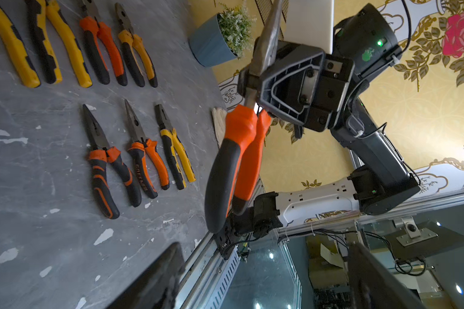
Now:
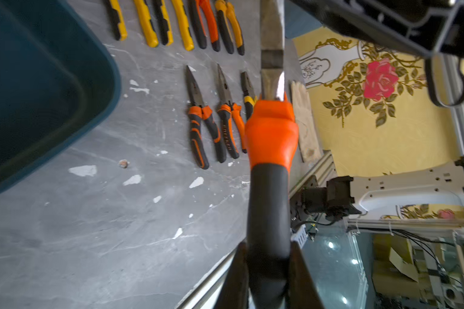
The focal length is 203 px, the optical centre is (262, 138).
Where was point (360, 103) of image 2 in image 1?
[277, 123]
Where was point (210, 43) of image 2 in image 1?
[114, 77]
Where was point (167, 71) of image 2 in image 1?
[55, 113]
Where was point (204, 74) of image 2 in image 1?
[109, 111]
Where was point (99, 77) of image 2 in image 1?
out of view
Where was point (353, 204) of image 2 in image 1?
[278, 216]
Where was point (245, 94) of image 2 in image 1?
[161, 127]
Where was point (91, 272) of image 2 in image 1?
out of view
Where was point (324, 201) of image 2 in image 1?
[251, 219]
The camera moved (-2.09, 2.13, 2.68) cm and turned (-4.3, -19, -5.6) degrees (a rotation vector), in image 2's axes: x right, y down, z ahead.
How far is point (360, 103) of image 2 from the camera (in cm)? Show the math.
Match in image 1: (277, 123)
Lens distortion: small
Without the rotation = (277, 123) rotated by (4.3, 19, 5.6) degrees = (352, 111)
Disparity in x = 352 − 360 = -8 px, too small to triangulate
Estimated depth ≈ 72.8 cm
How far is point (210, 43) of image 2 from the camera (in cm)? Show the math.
Match in image 1: (114, 77)
Lens distortion: small, but non-square pixels can throw off triangulation
Estimated depth ≈ 39.5 cm
